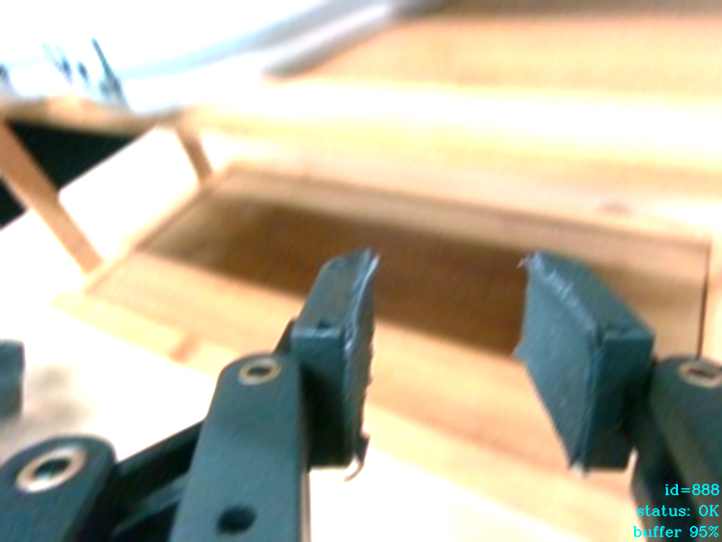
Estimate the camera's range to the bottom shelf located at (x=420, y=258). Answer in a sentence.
The range from the camera to the bottom shelf located at (x=420, y=258) is 37.2 cm.
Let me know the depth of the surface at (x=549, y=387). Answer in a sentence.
The distance between the lens and the surface at (x=549, y=387) is 9.0 cm.
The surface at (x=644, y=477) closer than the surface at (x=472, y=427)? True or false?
True.
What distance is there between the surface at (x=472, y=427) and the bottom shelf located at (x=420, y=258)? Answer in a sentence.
A straight line from the surface at (x=472, y=427) to the bottom shelf located at (x=420, y=258) would be 14.6 cm long.
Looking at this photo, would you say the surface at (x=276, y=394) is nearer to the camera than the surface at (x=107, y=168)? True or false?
True.
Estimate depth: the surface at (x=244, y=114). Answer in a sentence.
The surface at (x=244, y=114) has a depth from the camera of 15.9 cm.
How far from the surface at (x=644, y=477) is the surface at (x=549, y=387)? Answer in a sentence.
A string stretched from the surface at (x=549, y=387) to the surface at (x=644, y=477) would measure 2.6 cm.
